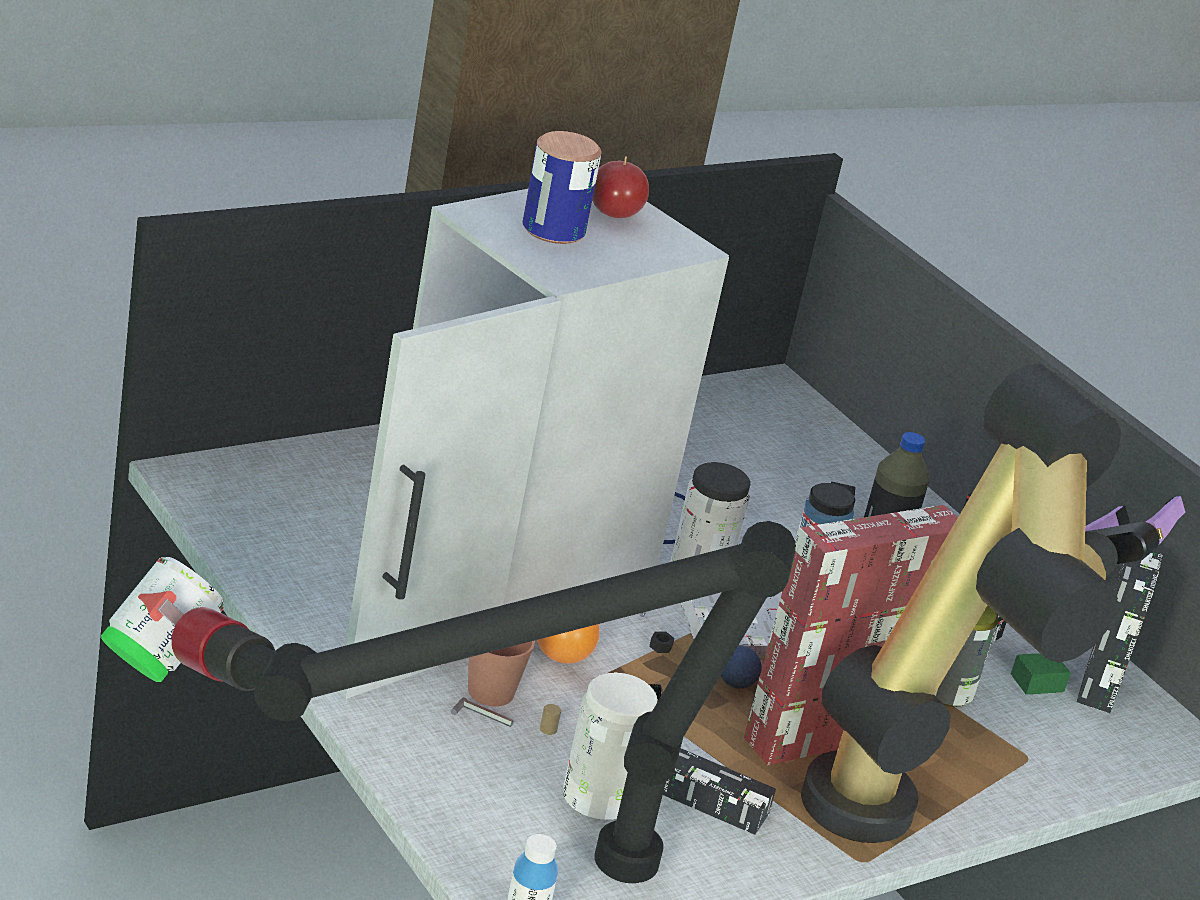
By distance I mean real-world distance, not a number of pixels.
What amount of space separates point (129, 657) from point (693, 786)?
0.630 meters

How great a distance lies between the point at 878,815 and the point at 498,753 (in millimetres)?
427

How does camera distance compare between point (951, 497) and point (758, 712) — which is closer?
point (758, 712)

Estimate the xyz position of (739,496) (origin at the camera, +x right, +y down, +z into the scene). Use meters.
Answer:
(0.173, 0.058, 2.954)

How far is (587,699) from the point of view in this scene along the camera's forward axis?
254.3cm

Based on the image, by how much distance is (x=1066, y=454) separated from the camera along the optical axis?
245.6 centimetres

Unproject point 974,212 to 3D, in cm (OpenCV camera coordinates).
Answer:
(90.9, -57.6, 577.7)

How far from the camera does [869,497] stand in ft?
10.346

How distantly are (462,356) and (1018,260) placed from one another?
326.9 centimetres

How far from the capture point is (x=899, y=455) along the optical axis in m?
3.104

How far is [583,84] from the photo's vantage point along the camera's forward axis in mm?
3716

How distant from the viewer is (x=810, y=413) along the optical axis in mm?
3469

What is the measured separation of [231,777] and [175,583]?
1.013 m

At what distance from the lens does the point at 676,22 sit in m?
3.749

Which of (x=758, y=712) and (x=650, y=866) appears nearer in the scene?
(x=650, y=866)

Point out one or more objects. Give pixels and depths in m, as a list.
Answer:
- box [836,619]: 2.648 m

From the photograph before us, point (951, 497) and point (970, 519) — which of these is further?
point (951, 497)

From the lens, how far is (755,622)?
2920 mm
